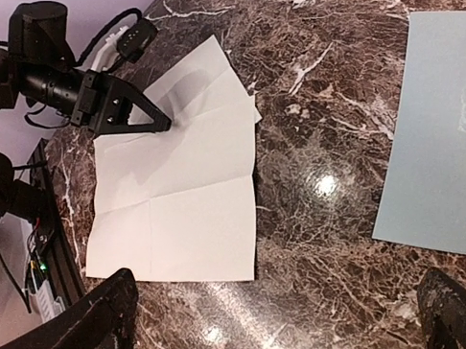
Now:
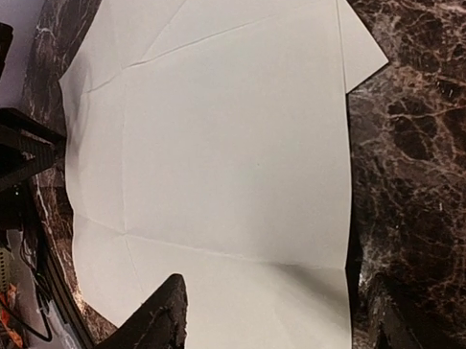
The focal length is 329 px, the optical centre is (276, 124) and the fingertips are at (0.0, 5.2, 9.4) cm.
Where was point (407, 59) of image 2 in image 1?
[322, 145]
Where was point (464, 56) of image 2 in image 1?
[342, 145]
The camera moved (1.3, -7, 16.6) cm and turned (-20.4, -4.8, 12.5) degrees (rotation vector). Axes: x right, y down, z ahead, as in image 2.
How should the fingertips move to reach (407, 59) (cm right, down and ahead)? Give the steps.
Match in image 1: (322, 145)
Lens distortion: too large to triangulate
Estimated depth: about 9.5 cm
Right of the camera: about 4.0 cm
Down from the camera: about -2.0 cm
Offset = (right, down, depth) - fingertips = (4.0, -2.0, 9.5) - (0.0, 5.2, 9.4) = (4.0, -7.2, 0.1) cm
Between the fingers? no
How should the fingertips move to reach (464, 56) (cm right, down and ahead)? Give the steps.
Match in image 1: (342, 145)
Lens distortion: too large to triangulate
Estimated depth: about 8.4 cm
Right of the camera: about 5.5 cm
Down from the camera: about -2.0 cm
Offset = (right, down, depth) - fingertips = (5.5, -2.0, 8.4) - (0.0, 5.2, 9.4) = (5.5, -7.2, -1.0) cm
Between the fingers? no
